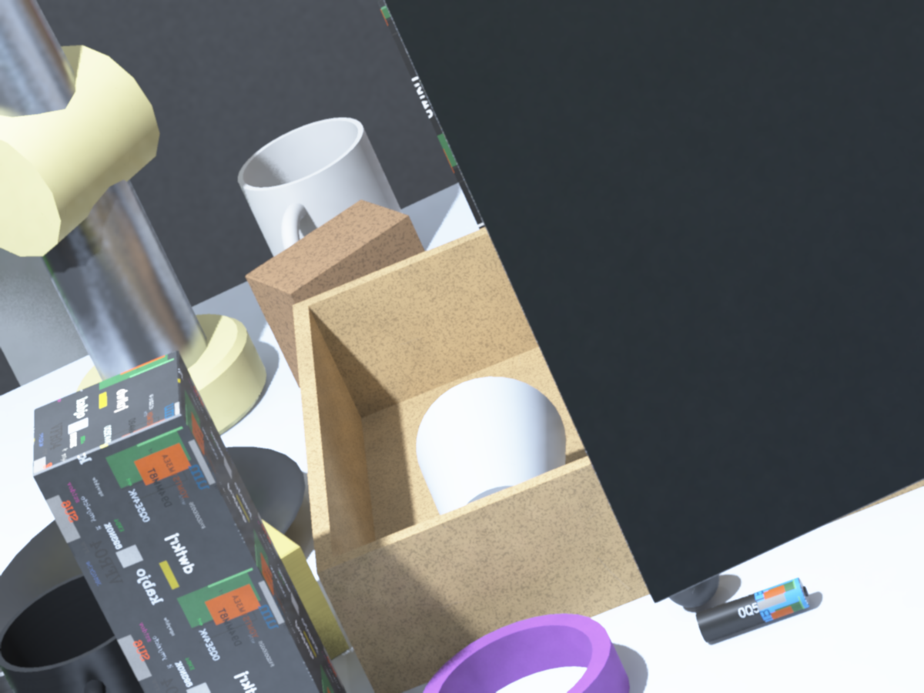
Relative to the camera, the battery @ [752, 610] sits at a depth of 186 centimetres.
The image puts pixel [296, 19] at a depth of 480 centimetres.
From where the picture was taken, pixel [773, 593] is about 186 centimetres away.
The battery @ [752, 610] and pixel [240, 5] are 312 centimetres apart.
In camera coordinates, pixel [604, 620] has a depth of 193 centimetres.
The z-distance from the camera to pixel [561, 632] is 189 centimetres.
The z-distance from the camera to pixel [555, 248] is 156 centimetres.
